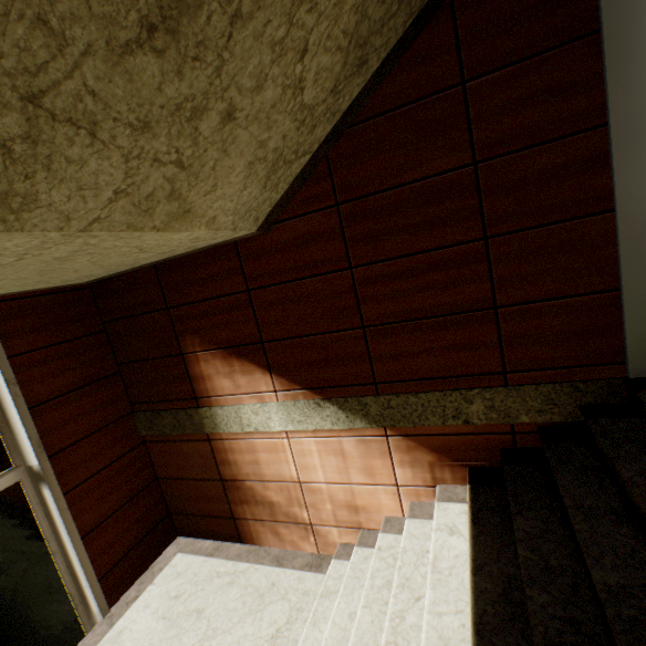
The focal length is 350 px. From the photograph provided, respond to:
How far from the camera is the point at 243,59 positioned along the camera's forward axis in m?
1.47

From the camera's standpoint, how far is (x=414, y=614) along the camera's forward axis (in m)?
2.19

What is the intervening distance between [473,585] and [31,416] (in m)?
3.81

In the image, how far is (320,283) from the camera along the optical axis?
9.83 ft

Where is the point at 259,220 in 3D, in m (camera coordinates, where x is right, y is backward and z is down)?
(-0.49, -2.75, -0.79)

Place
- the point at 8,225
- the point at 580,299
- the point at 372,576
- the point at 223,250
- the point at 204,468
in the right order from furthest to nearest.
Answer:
the point at 204,468
the point at 223,250
the point at 372,576
the point at 580,299
the point at 8,225

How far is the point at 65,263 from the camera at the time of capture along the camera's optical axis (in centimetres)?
227

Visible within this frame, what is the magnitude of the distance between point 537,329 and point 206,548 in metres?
4.27

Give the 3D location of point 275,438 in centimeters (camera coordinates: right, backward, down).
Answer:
(-47, -356, 117)

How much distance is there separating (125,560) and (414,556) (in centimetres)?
323

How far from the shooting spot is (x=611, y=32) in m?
1.99

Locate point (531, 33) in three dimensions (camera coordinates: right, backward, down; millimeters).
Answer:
(1248, -2137, -1729)

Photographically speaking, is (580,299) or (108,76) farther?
(580,299)

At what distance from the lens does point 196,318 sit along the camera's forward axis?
356 cm

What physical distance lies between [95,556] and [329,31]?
15.8 feet

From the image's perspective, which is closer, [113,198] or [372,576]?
[113,198]

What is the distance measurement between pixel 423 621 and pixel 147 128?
2.99m

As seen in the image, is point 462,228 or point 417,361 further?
point 417,361

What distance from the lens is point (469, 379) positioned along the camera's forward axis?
2744 millimetres

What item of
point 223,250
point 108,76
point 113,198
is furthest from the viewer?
point 223,250

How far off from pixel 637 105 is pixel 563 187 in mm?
513

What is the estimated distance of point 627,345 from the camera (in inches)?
90.6

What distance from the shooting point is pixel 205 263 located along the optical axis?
11.0 feet
